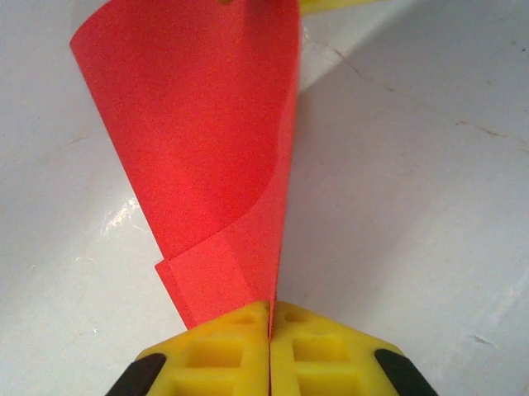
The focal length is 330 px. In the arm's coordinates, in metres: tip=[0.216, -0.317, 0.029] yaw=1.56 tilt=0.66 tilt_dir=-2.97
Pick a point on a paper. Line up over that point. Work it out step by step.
Paper: pixel (207, 140)
Going straight down, the gripper lands at: (276, 310)
Error right in the image: about -0.024 m
Error up in the image: about 0.061 m
Image right, in the arm's axes = (cos(yaw), sin(yaw)) = (cos(1.56), sin(1.56)) = (0.011, 1.000)
Image up, in the arm's axes = (-sin(yaw), cos(yaw)) = (-1.000, 0.011)
Move = error right * image right + error up * image up = -0.024 * (0.011, 1.000) + 0.061 * (-1.000, 0.011) = (-0.061, -0.023) m
Target = tip + move = (0.216, -0.317) + (-0.061, -0.023) = (0.155, -0.340) m
Length of the move = sqrt((-0.061)^2 + (-0.023)^2) = 0.065 m
Already lined up (within 0.02 m)? 0.065 >= 0.02, so no
